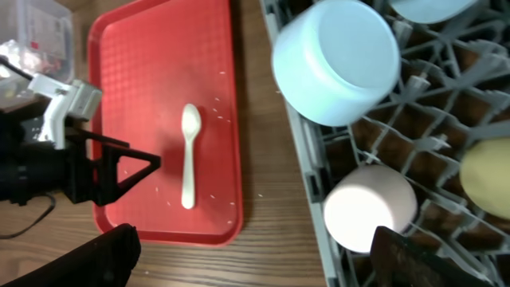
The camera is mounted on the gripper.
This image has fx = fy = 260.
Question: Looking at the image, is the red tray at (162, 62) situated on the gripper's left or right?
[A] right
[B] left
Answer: B

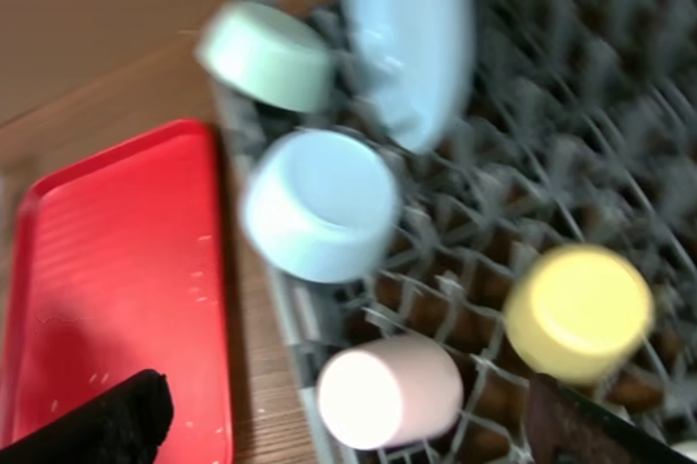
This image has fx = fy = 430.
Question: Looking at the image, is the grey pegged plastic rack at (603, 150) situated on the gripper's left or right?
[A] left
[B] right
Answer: B

